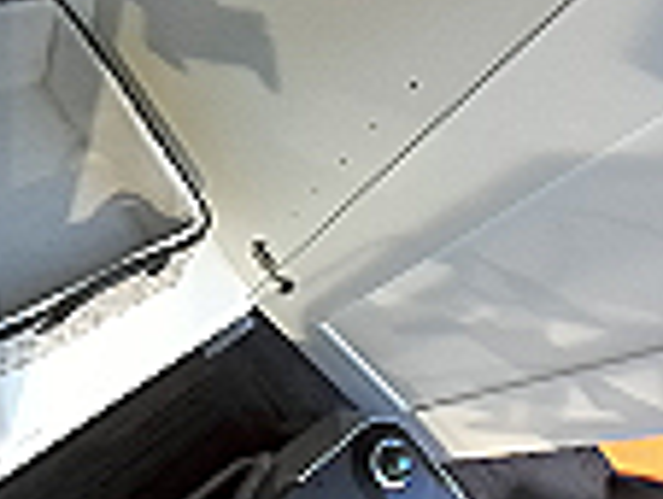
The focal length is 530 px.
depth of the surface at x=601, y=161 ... 41.6 centimeters
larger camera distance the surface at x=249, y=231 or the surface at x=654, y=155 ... the surface at x=249, y=231
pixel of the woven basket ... not in view
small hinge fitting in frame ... 1
